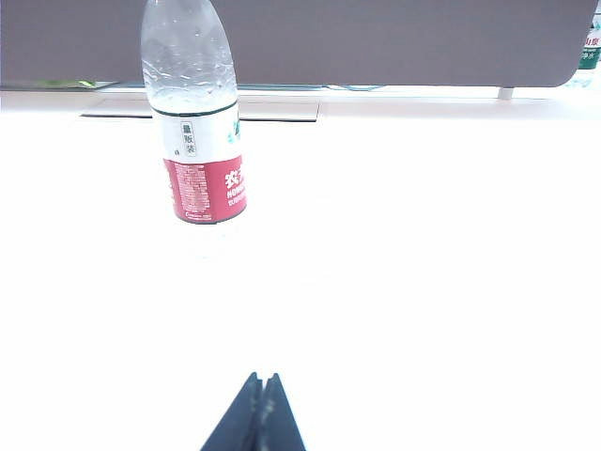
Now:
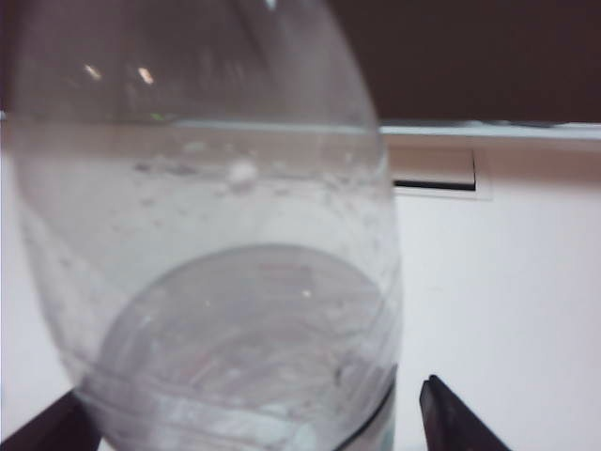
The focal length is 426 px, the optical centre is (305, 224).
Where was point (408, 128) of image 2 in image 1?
[281, 91]
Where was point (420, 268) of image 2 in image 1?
[277, 154]
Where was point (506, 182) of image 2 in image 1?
[334, 117]
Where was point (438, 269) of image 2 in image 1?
[287, 153]
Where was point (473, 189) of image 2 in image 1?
[315, 121]
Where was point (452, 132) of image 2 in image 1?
[309, 93]
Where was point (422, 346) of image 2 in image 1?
[273, 179]
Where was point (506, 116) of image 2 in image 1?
[340, 81]
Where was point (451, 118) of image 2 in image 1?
[307, 83]
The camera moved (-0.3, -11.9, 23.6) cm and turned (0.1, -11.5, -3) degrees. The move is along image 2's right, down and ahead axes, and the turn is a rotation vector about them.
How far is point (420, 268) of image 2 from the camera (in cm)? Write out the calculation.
In image 1: (277, 154)
Lens distortion: small
Corrected for the turn = (277, 154) rotated by (-0.1, 11.5, 3) degrees = (367, 155)
Parallax in y = 155 − 268 = -113 px
Pixels from centre = 155 − 224 = -69 px
Depth = (focal length × move down − pixels from centre × move ahead) / parallax = (426 × (-11.9) − (-69) × 23.6) / (-113) = (-5069.4 − (-1628.4)) / (-113) = -3441 / (-113) = 30.5 cm
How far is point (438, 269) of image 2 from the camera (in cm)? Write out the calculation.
In image 1: (287, 153)
Lens distortion: small
Corrected for the turn = (287, 153) rotated by (-0.1, 11.5, 3) degrees = (377, 154)
Parallax in y = 154 − 269 = -115 px
Pixels from centre = 154 − 224 = -70 px
Depth = (focal length × move down − pixels from centre × move ahead) / parallax = (426 × (-11.9) − (-70) × 23.6) / (-115) = (-5069.4 − (-1652)) / (-115) = -3417.4 / (-115) = 29.7 cm
